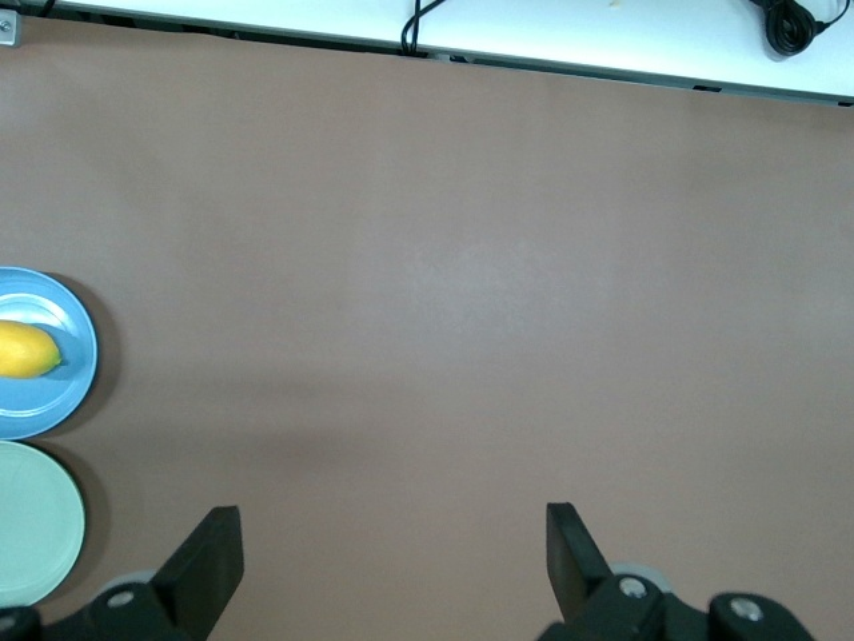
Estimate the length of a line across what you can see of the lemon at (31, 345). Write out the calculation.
Physical size ≈ 5.6 cm
Opposite edges: (31, 326), (31, 377)
Size in the image = 377 - 326 = 51 px
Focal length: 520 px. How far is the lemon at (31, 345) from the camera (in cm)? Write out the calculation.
Distance = focal length · physical size / size in the image = 520 · 5.6 / 51 = 57.1 cm
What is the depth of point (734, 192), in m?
0.666
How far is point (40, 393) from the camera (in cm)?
60.0
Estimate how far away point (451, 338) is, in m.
0.644
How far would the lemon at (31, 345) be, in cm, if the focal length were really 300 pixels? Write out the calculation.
Distance = focal length · physical size / size in the image = 300 · 5.6 / 51 = 32.9 cm
